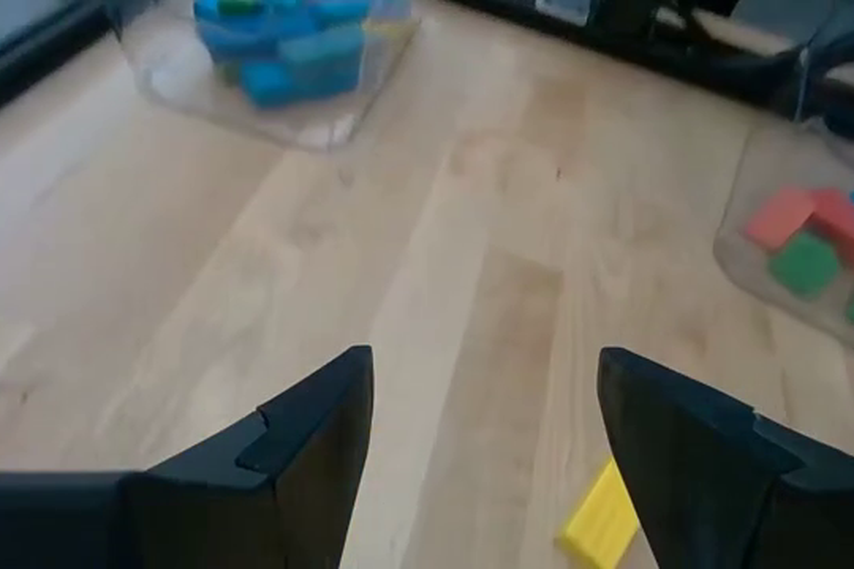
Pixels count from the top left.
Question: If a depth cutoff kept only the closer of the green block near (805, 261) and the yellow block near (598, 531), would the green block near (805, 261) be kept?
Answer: no

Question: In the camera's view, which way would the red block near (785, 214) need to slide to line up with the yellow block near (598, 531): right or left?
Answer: left

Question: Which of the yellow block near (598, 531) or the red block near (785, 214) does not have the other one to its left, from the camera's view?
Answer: the yellow block

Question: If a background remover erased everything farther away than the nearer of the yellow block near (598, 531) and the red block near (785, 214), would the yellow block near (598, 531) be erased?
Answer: no

